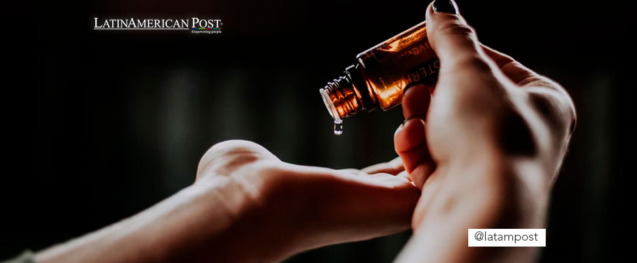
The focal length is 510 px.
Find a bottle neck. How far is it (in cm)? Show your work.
Location: (347, 95)
Opposite edges: (331, 116), (362, 75)
Apparent size = √((362 - 331)² + (116 - 75)²) = 51 px
Actual size ≈ 2.1 cm
Distance = focal length × actual size / apparent size = 510 × 2.1 / 51 = 21.0 cm
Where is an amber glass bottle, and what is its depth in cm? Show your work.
Location: (383, 75)
Opposite edges: (328, 110), (430, 45)
Apparent size = √((430 - 328)² + (110 - 45)²) = 121 px
Actual size ≈ 4.8 cm
Distance = focal length × actual size / apparent size = 510 × 4.8 / 121 = 20.2 cm
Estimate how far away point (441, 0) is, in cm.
20.6
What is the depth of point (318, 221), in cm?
19.6
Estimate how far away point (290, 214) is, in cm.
19.0
